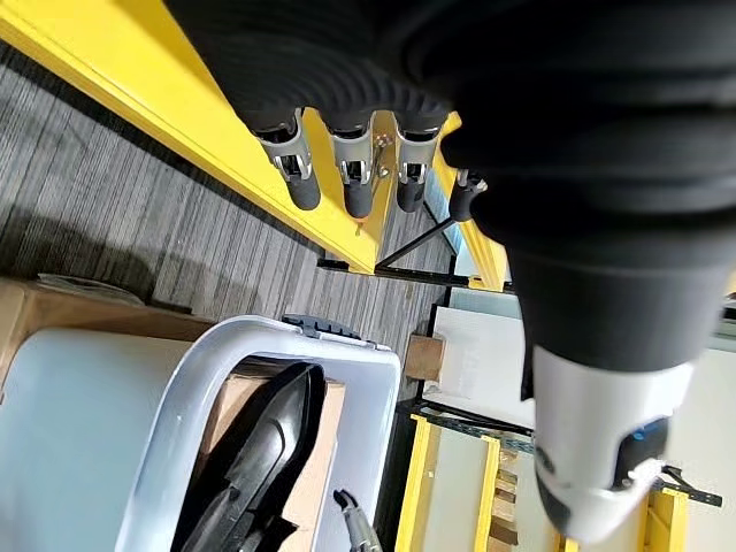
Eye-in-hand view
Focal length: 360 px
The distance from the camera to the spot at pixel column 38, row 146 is 460 mm.
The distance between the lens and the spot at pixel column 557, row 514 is 84 mm.
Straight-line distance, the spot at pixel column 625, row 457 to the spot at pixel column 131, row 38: 535 mm.
